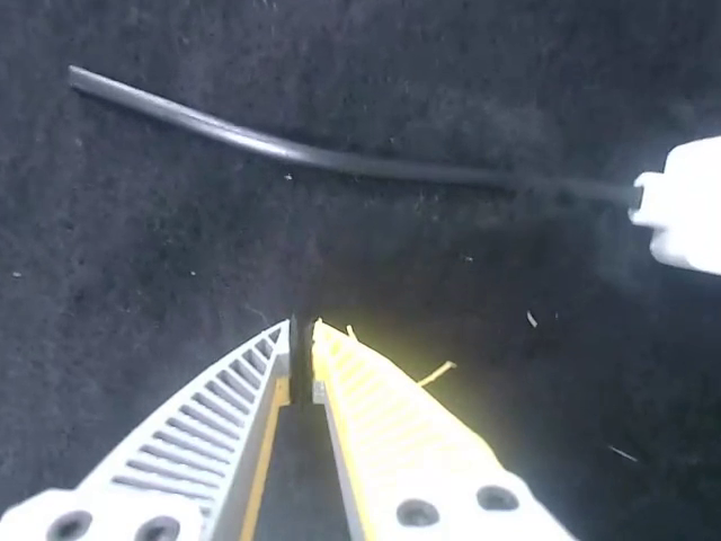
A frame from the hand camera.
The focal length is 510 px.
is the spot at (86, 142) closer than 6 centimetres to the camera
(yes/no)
No.
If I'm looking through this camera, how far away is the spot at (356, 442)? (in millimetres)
86 millimetres.
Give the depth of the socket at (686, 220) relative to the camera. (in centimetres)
10.5 centimetres.
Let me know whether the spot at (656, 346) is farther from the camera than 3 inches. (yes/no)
Yes.
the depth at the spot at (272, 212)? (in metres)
0.122 metres.
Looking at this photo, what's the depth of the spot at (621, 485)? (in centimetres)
12.3 centimetres.
